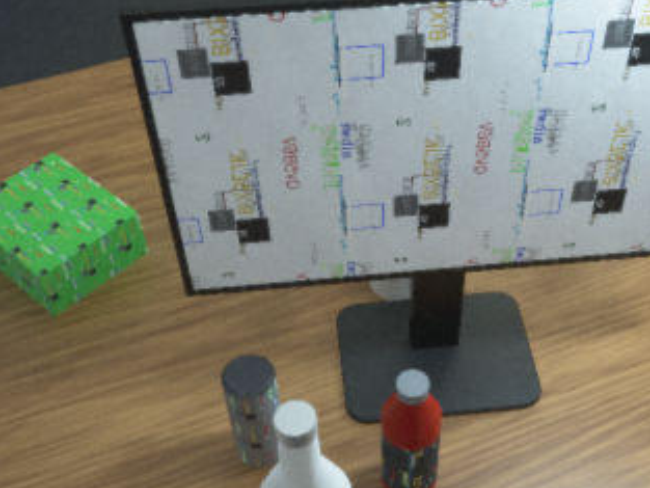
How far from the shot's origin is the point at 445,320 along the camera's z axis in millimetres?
1029

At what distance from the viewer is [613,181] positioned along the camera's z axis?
0.882 meters

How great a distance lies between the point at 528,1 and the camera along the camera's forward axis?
737 millimetres

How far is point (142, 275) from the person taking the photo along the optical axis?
117.8 cm

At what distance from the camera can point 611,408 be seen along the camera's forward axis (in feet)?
3.293

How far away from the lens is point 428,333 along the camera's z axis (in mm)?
1042

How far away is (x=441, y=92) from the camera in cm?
79.4

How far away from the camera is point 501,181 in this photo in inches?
34.33

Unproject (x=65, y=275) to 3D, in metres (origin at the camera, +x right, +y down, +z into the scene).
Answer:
(-0.305, 0.038, 1.114)

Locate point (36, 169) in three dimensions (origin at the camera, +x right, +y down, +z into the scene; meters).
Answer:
(-0.368, -0.095, 1.219)

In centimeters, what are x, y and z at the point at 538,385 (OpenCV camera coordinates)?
(24.0, 15.8, 101.8)

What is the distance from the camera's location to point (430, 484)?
926 mm
